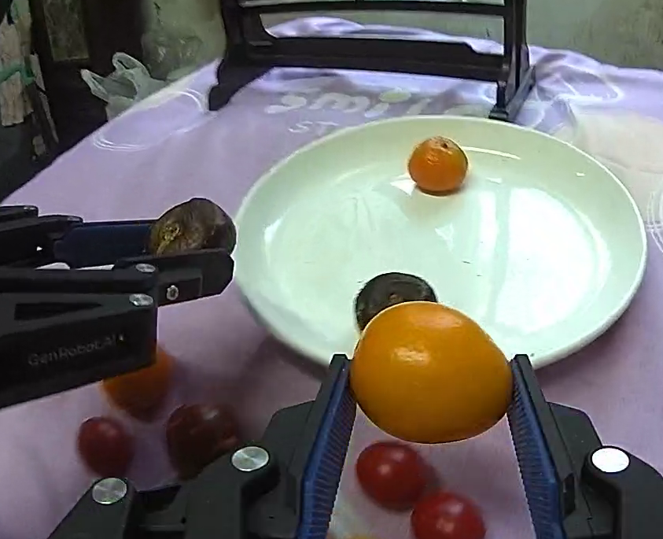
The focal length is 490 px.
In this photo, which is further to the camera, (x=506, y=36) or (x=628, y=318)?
(x=506, y=36)

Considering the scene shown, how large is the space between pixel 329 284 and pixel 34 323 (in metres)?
0.206

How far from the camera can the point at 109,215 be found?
0.402m

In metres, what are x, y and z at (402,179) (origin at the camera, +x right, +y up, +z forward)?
(0.053, 0.069, 0.362)

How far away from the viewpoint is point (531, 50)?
523mm

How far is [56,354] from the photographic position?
101mm

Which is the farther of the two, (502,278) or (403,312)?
(502,278)

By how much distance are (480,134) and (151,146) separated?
336mm

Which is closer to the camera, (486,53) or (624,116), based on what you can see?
(624,116)

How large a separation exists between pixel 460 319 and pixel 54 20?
1.927 m

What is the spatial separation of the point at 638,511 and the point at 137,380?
0.235m

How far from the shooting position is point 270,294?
27.8 centimetres

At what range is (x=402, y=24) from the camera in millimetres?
1067

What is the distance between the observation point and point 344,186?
1.192ft

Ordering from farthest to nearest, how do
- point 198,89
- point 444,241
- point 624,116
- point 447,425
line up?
point 198,89 → point 624,116 → point 444,241 → point 447,425

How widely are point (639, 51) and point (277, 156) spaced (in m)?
0.876

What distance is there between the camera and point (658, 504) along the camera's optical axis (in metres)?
0.055

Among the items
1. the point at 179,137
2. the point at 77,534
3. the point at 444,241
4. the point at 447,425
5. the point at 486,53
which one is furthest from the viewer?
the point at 179,137

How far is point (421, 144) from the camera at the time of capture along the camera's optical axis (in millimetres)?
338

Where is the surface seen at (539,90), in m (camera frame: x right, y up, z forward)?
(0.214, 0.191, 0.454)

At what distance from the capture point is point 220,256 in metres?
0.184

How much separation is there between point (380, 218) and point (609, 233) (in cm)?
15.4

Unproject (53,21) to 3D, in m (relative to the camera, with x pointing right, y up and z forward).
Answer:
(-1.094, 0.872, 1.420)
